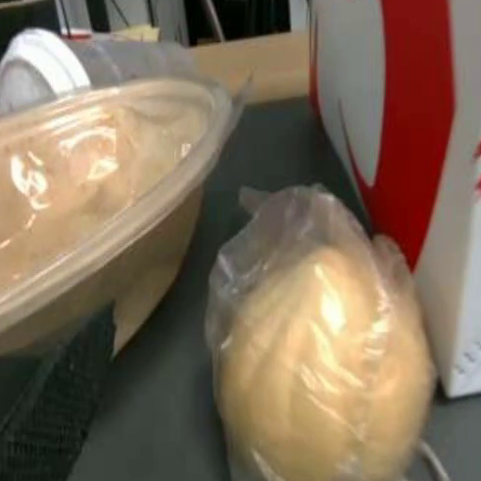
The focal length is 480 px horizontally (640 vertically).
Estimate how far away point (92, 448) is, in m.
0.189
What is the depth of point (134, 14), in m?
1.664
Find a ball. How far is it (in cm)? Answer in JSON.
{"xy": [323, 367], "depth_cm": 14.5}
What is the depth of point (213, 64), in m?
0.602
